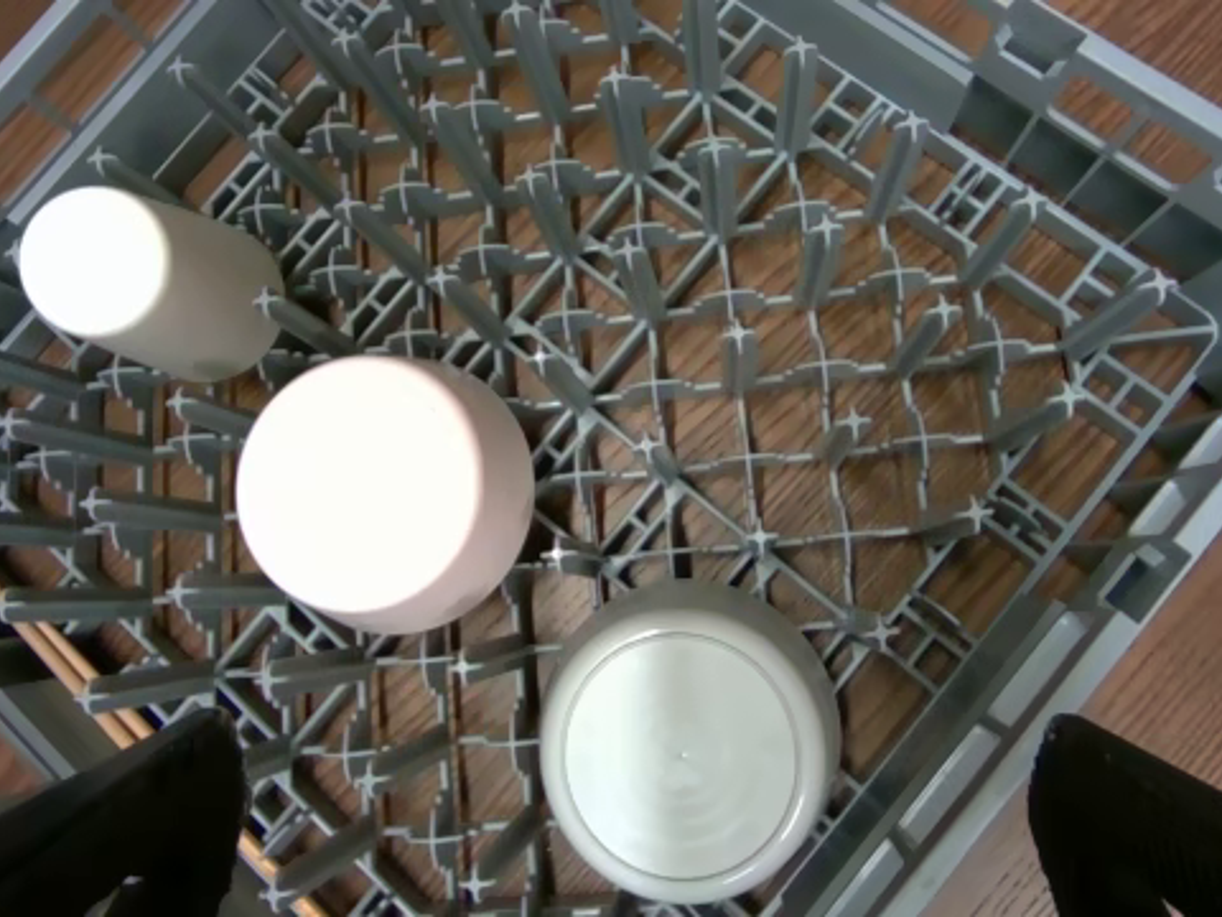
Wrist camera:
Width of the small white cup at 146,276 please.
To grasp the small white cup at 146,276, the gripper must open about 2.4 inches.
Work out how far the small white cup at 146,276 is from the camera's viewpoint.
From the lens, the small white cup at 146,276 is about 12.1 inches away.
